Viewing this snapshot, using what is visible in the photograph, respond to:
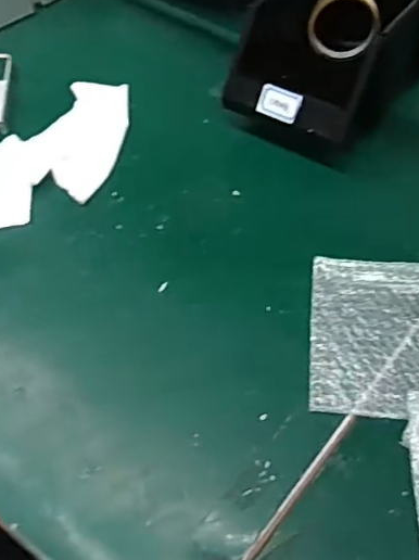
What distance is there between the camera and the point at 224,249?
0.60 m

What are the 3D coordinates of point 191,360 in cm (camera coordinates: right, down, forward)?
(-1.5, 7.1, 53.2)

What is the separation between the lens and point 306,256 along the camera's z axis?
1.917 feet

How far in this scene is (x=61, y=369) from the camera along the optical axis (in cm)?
53.5

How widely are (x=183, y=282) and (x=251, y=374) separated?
0.12 meters

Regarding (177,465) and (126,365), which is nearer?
(177,465)

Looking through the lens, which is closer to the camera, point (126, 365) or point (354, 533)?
point (354, 533)

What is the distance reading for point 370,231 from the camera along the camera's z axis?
1.966 ft

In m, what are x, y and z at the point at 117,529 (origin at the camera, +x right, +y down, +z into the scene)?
(-0.066, 0.182, 0.444)

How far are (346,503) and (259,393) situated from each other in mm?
113

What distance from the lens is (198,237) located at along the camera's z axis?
0.62 meters

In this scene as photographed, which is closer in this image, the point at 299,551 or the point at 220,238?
the point at 299,551

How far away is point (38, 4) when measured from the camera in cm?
90.5

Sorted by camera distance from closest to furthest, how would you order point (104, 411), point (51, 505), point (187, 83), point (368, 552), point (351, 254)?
1. point (368, 552)
2. point (51, 505)
3. point (104, 411)
4. point (351, 254)
5. point (187, 83)

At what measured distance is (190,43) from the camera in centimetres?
84.1

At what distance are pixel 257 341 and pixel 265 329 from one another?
0.52 inches

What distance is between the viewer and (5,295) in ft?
1.94

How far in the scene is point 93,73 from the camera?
80.6 centimetres

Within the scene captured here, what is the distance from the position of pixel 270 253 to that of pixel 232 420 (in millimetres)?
178

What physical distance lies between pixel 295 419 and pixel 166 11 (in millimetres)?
668

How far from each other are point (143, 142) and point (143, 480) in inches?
15.40

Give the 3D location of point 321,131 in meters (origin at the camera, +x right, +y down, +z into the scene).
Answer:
(0.119, -0.155, 0.636)

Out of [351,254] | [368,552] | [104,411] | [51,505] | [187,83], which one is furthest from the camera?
[187,83]
